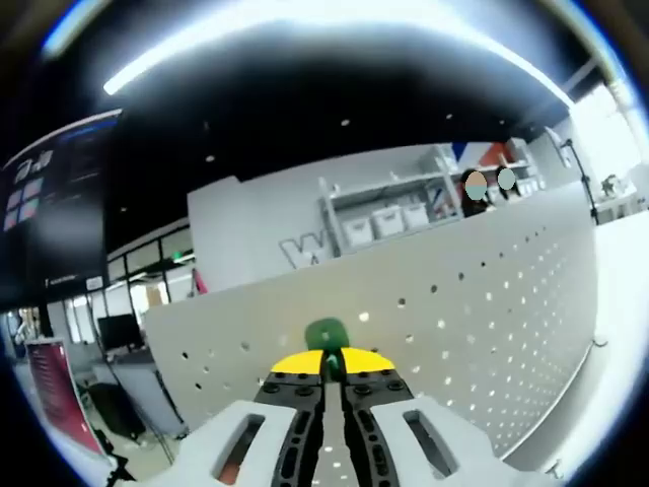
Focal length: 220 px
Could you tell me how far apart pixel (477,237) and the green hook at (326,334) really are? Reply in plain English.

The vector from pixel (477,237) to the green hook at (326,334) has a length of 131 millimetres.

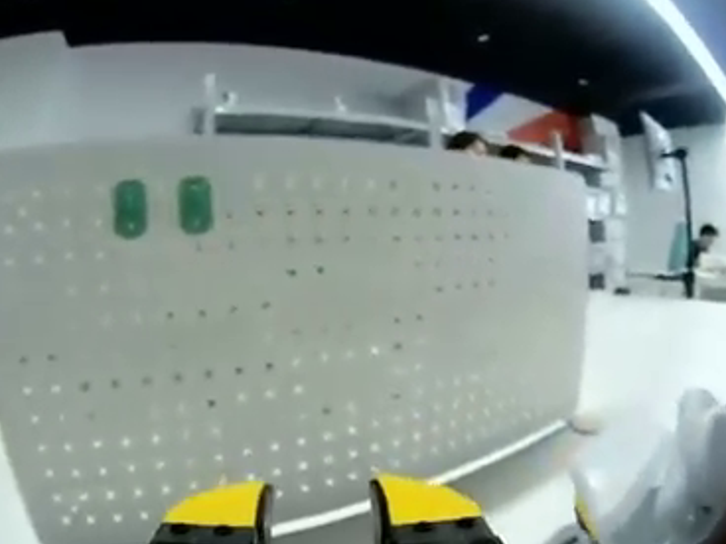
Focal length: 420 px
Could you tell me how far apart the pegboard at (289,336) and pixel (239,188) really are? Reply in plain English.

The vector from the pegboard at (289,336) to pixel (239,188) has a length of 129 millimetres.

